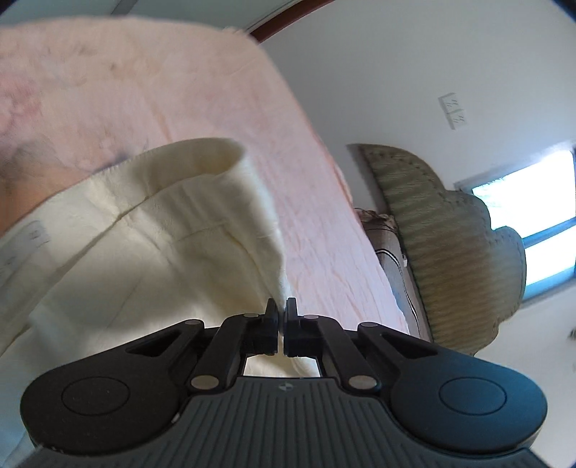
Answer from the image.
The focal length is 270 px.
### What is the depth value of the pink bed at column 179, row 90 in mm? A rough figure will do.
That's 231 mm.

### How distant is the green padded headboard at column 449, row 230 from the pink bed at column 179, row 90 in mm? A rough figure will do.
Looks like 1449 mm.

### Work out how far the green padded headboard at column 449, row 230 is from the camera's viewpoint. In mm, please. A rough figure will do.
About 1267 mm.

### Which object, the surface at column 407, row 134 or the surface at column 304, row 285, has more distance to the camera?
Probably the surface at column 407, row 134.

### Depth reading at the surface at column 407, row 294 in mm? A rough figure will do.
That's 1240 mm.

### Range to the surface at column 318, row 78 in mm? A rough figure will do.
The surface at column 318, row 78 sits about 1141 mm away.

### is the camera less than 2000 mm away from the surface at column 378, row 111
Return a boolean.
true

